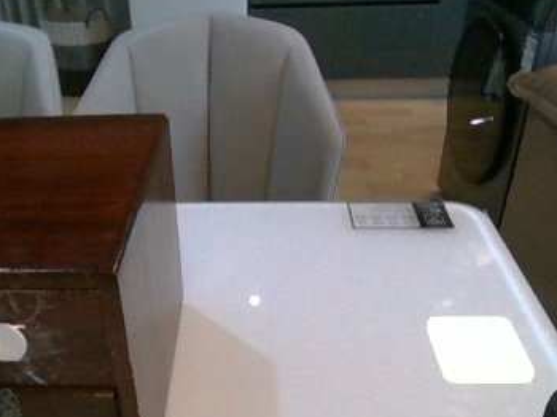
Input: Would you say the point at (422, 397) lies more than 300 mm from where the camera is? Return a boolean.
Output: true
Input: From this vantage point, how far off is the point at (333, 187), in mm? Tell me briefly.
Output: It's roughly 1152 mm from the lens.
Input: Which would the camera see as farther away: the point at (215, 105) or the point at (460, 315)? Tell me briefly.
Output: The point at (215, 105) is more distant.
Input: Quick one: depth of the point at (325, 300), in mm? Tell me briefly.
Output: 727 mm.
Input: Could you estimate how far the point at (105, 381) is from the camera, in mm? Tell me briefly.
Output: It's 403 mm away.
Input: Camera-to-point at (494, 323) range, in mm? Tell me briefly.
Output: It's 699 mm away.
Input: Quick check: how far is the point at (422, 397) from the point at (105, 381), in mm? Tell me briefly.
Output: ~319 mm
